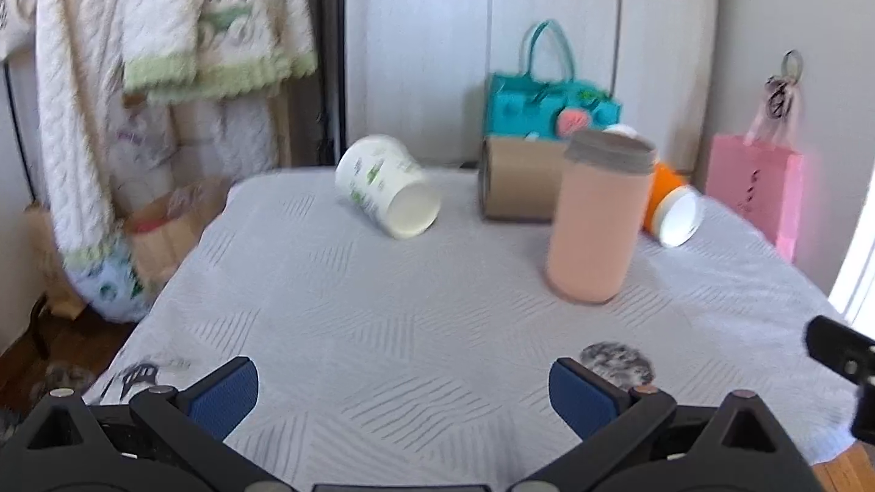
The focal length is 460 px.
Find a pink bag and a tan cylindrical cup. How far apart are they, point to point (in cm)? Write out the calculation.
Pink bag: pixel (753, 171), depth ≈ 82.7 cm
Tan cylindrical cup: pixel (520, 174), depth ≈ 38.0 cm
Gap across the image ≈ 75.5 cm
Depth gap = 82.7 - 38.0 = 44.7 cm
Distance = √(gap across the image² + depth gap²) = √(75.5² + 44.7²) = 87.7 cm
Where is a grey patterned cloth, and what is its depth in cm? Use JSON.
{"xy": [404, 361], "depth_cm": 25.2}
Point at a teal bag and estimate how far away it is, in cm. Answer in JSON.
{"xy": [523, 105], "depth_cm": 87.8}
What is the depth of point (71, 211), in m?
0.712
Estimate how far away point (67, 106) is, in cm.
63.7
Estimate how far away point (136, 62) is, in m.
0.562
